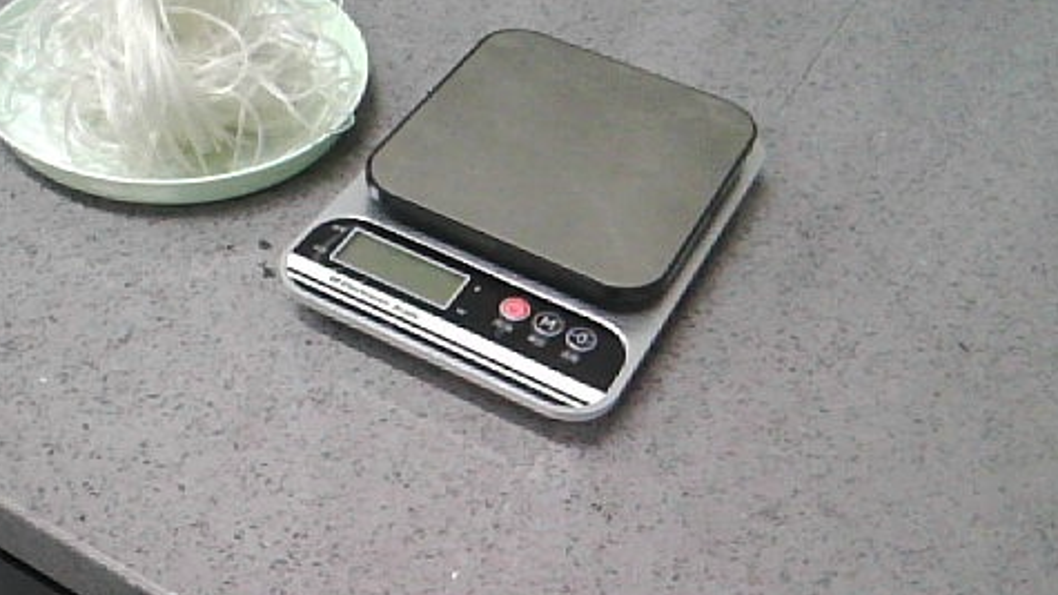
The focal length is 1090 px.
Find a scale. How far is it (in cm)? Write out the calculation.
Location: (520, 241)
Endpoints: (398, 129), (679, 301)
Span in the image = √((679 - 398)² + (301 - 129)²) = 329 px
Physical span ≈ 14.1 cm
Depth = focal length · physical span / span in the image = 1090 · 14.1 / 329 = 46.7 cm
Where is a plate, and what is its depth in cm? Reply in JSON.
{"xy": [10, 110], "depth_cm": 49.8}
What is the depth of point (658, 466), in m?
0.415
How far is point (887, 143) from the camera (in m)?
0.551
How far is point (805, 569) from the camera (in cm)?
39.1
